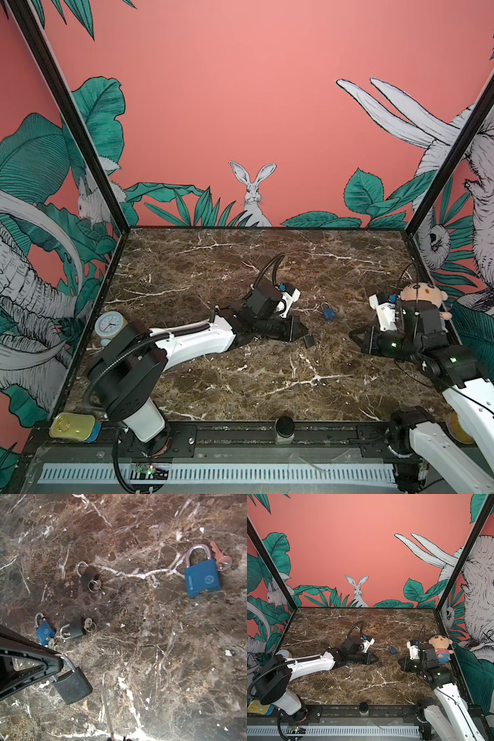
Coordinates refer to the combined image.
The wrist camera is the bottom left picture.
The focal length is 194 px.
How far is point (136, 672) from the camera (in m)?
0.28
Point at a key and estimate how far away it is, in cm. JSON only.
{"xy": [106, 706], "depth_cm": 29.5}
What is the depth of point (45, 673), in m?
0.19
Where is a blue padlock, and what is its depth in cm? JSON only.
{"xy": [201, 577], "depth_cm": 23.7}
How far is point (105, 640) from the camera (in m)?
0.32
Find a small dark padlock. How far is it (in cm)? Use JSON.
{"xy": [72, 686], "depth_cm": 19.4}
